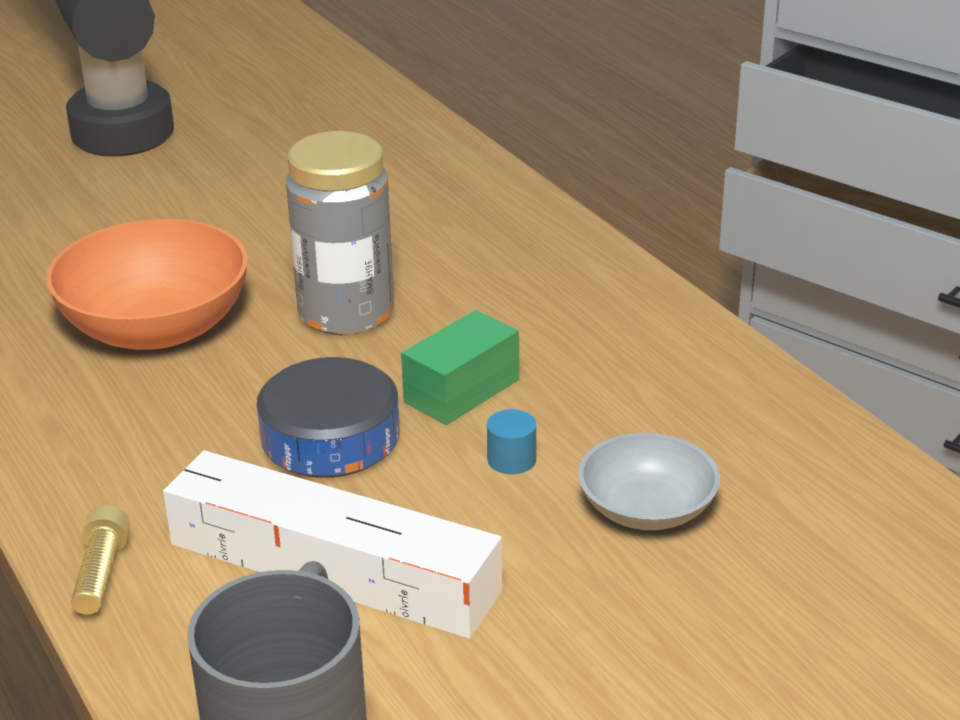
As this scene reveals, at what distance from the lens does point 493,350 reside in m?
1.01

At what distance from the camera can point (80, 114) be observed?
131.6cm

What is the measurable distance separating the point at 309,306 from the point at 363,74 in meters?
0.43

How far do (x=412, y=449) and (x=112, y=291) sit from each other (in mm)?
275

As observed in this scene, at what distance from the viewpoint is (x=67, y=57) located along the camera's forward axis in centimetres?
150.0

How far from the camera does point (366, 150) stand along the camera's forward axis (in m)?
1.05

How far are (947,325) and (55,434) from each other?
4.444 feet

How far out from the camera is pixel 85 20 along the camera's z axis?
4.139 ft

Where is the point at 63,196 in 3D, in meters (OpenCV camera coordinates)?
(-0.324, -0.127, 1.272)

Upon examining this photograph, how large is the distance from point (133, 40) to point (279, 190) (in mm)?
167

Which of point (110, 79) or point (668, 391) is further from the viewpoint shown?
point (110, 79)

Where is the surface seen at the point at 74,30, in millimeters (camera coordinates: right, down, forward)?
(-313, -255, 1262)

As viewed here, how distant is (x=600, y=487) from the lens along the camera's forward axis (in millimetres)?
943

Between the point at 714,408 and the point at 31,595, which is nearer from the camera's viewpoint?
the point at 31,595

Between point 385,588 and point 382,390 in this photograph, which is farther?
point 382,390

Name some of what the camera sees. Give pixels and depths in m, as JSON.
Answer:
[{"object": "bolt", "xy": [98, 555], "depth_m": 0.882}, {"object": "cylinder", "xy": [511, 441], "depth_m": 0.954}]

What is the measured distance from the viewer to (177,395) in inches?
41.02

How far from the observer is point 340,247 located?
3.458 ft
